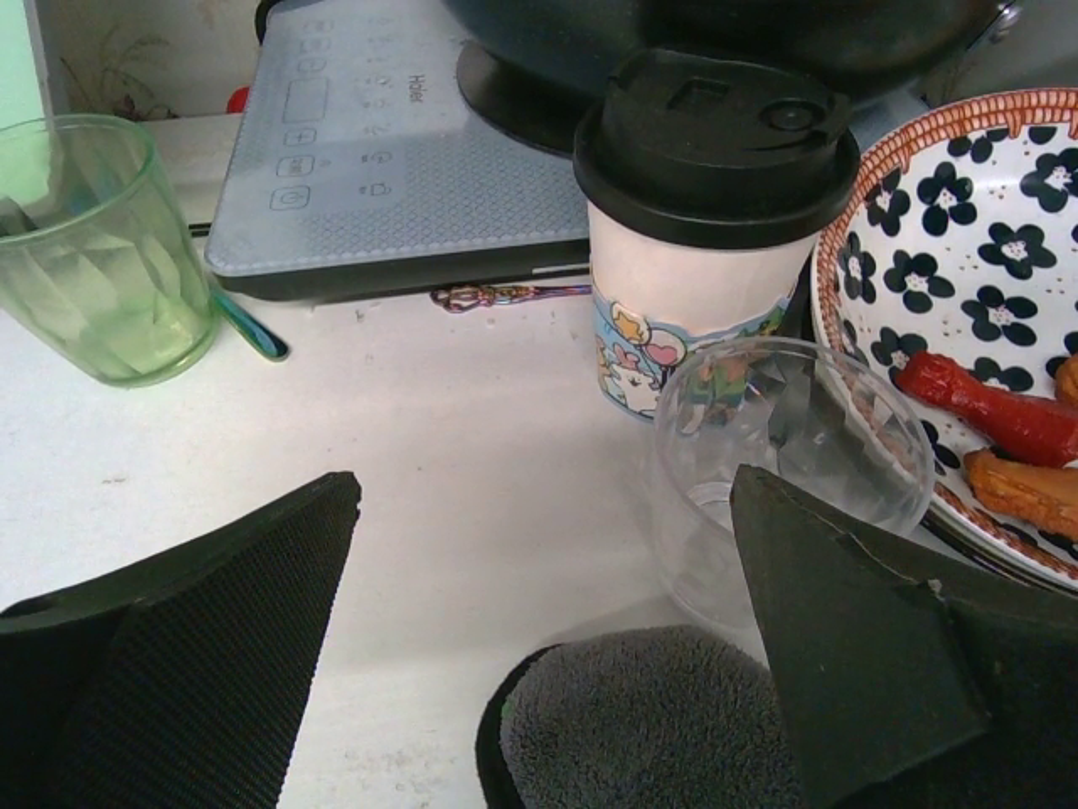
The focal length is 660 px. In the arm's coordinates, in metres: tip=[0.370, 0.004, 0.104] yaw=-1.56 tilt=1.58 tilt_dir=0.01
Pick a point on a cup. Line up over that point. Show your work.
Cup: pixel (103, 277)
Spot straight below the gripper: (539, 646)
Error right in the image: about -0.160 m
Error up in the image: about 0.114 m
Image right, in the arm's axes = (cos(yaw), sin(yaw)) = (cos(-1.56), sin(-1.56)) = (0.011, -1.000)
Image up, in the arm's axes = (-sin(yaw), cos(yaw)) = (1.000, 0.011)
Move = error right * image right + error up * image up = -0.160 * (0.011, -1.000) + 0.114 * (1.000, 0.011) = (0.112, 0.161) m
New position = tip + move = (0.370, 0.004) + (0.112, 0.161) = (0.482, 0.165) m
Length of the move = sqrt(0.112^2 + 0.161^2) = 0.196 m
Lined up already (within 0.02 m)? 0.196 >= 0.02, so no
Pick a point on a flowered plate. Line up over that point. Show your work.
Flowered plate: pixel (949, 257)
Spot straight below the gripper: (539, 646)
Error right in the image: about 0.172 m
Error up in the image: about 0.140 m
Image right, in the arm's axes = (cos(yaw), sin(yaw)) = (cos(-1.56), sin(-1.56)) = (0.011, -1.000)
Image up, in the arm's axes = (-sin(yaw), cos(yaw)) = (1.000, 0.011)
Move = error right * image right + error up * image up = 0.172 * (0.011, -1.000) + 0.140 * (1.000, 0.011) = (0.142, -0.170) m
New position = tip + move = (0.370, 0.004) + (0.142, -0.170) = (0.512, -0.166) m
Length of the move = sqrt(0.142^2 + (-0.170)^2) = 0.222 m
Lined up already (within 0.02 m)? 0.222 >= 0.02, so no
